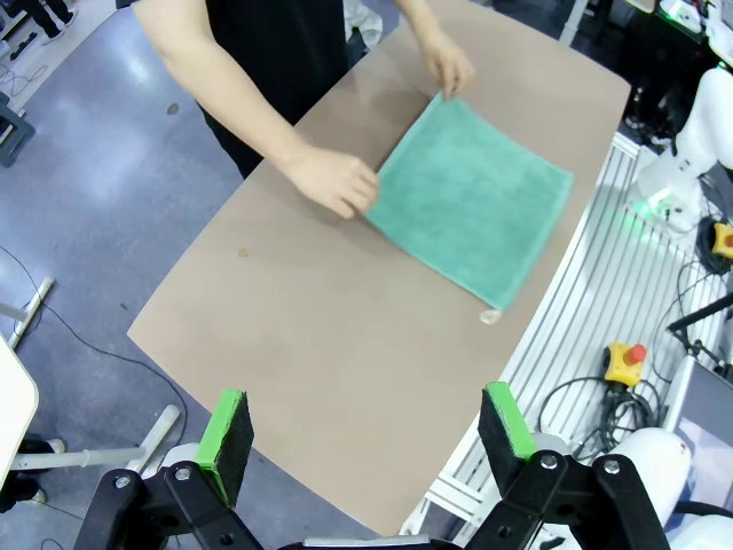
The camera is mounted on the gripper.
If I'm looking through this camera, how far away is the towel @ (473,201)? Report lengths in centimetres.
It's roughly 75.9 centimetres from the lens.

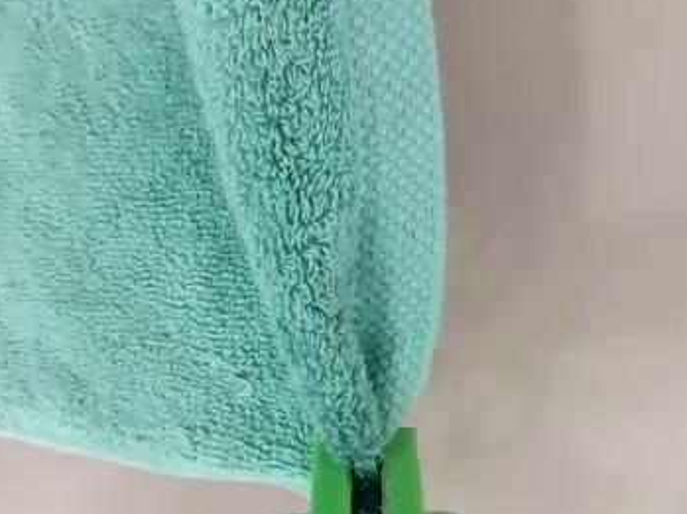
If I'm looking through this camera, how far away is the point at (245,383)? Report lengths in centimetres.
It's roughly 19.0 centimetres from the lens.

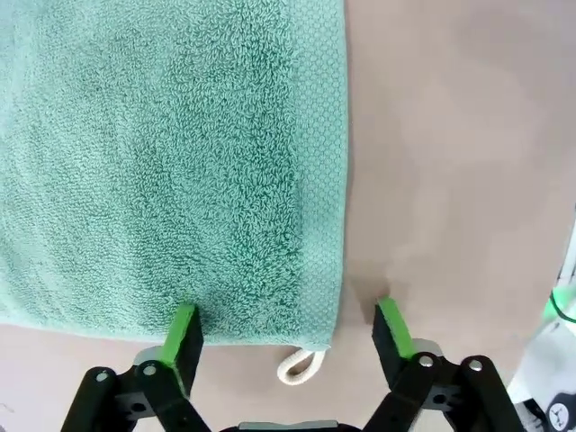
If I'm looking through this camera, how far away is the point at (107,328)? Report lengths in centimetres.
It's roughly 15.7 centimetres from the lens.

